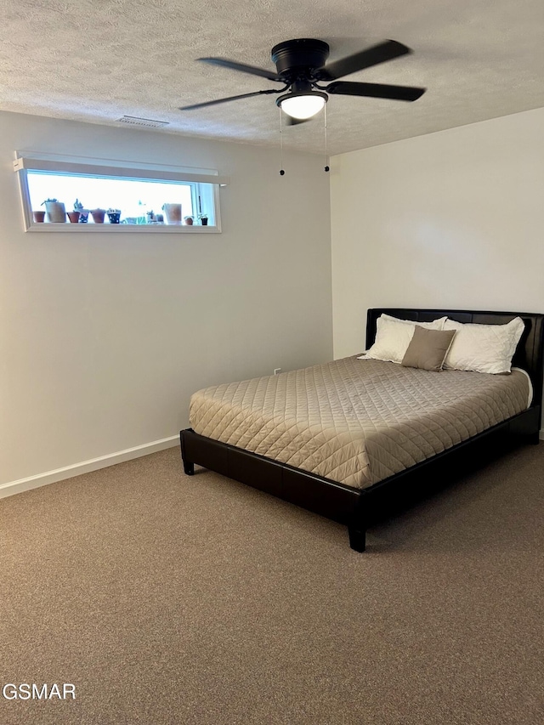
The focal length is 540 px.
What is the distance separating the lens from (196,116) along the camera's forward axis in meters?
3.72

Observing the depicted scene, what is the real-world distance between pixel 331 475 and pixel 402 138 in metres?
3.28

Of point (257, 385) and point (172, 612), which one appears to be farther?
point (257, 385)

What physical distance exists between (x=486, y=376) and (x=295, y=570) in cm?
218

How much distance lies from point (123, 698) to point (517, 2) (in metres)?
3.12

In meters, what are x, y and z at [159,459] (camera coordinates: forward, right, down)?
(4.26, -0.89, 0.77)

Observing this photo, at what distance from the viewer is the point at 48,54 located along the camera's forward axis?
8.37ft

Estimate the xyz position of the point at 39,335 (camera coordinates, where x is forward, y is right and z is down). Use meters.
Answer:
(3.72, -1.61, -0.19)

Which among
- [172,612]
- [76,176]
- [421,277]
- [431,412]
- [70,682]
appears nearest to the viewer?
[70,682]

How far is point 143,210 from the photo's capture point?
14.1ft

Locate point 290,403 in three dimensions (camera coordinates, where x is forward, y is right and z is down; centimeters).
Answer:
(355, 12, 27)

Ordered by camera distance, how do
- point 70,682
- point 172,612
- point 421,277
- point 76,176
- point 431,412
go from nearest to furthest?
point 70,682, point 172,612, point 431,412, point 76,176, point 421,277

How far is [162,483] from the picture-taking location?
12.5 feet

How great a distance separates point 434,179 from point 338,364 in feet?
5.94

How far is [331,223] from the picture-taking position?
554 cm

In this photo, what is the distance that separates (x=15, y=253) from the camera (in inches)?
140

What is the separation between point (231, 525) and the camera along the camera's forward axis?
10.3ft

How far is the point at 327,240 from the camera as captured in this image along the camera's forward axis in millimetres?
5555

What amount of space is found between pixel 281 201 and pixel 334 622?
3.84 metres

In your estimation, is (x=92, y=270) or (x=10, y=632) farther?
(x=92, y=270)

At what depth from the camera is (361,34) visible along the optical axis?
2.45 meters

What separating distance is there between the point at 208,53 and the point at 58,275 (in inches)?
74.0

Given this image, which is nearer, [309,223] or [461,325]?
[461,325]
